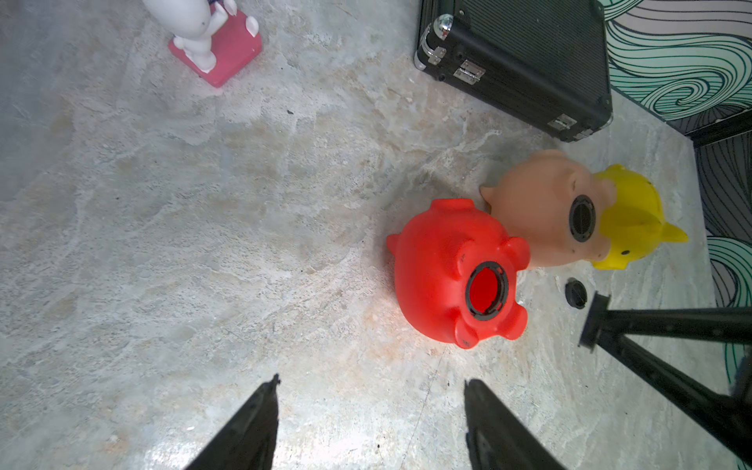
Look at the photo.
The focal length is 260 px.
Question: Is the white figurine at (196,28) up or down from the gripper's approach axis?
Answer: Up

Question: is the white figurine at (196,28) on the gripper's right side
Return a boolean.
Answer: False

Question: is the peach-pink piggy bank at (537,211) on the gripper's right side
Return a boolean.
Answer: True

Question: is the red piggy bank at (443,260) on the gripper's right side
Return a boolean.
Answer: True

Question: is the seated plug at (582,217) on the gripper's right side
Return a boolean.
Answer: True

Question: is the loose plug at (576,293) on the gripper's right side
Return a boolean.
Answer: True

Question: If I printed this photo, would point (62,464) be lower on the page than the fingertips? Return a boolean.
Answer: True

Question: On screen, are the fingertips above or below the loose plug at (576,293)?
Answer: Below

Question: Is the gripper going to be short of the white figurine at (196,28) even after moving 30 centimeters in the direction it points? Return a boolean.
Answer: False

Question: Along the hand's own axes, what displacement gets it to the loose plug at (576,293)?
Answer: Right: 29.7 centimeters / down: 14.7 centimeters / forward: 24.3 centimeters

